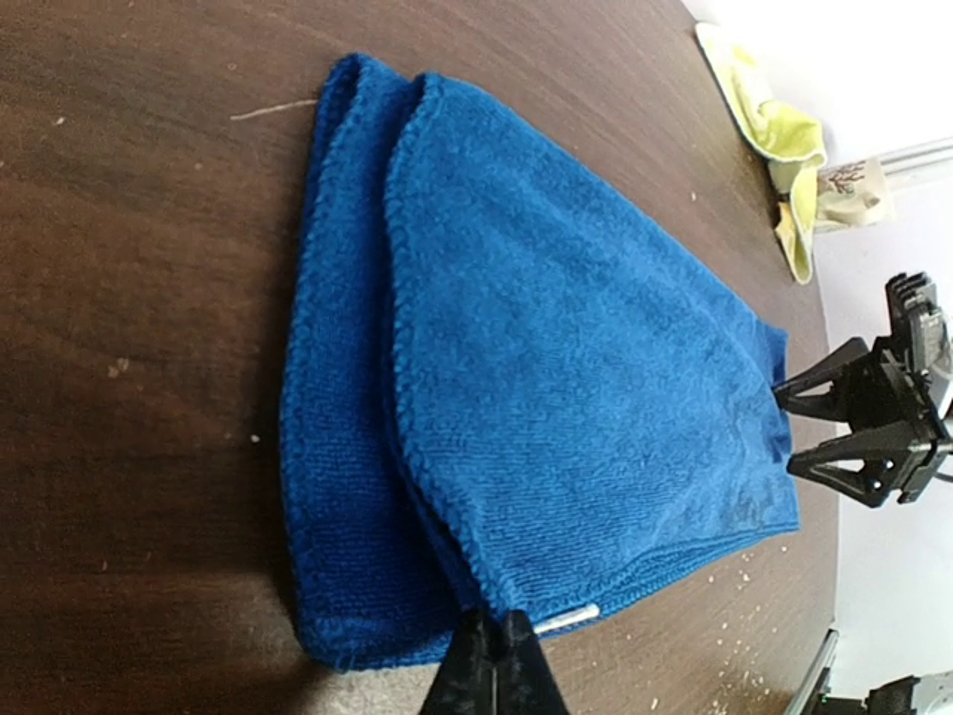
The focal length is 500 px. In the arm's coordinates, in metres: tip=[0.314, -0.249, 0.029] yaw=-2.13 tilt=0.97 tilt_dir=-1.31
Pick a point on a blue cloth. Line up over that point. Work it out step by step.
Blue cloth: pixel (533, 423)
Going straight down, the gripper lands at: (430, 612)
Gap right in the image ≈ 0.026 m
Gap up in the image ≈ 0.047 m
Image right, in the arm's axes = (cos(yaw), sin(yaw)) = (cos(-2.13), sin(-2.13)) = (-0.531, -0.848)
Image up, in the arm's axes = (-sin(yaw), cos(yaw)) = (0.848, -0.531)
Move = gap right × image right + gap up × image up = 0.026 × (-0.531, -0.848) + 0.047 × (0.848, -0.531) = (0.026, -0.047) m
Target = tip + move = (0.314, -0.249) + (0.026, -0.047) = (0.340, -0.296) m
Length of the move = √(0.026² + (-0.047)²) = 0.054 m
Lined up to begin with (within 0.02 m)? 0.054 ≥ 0.02, so no
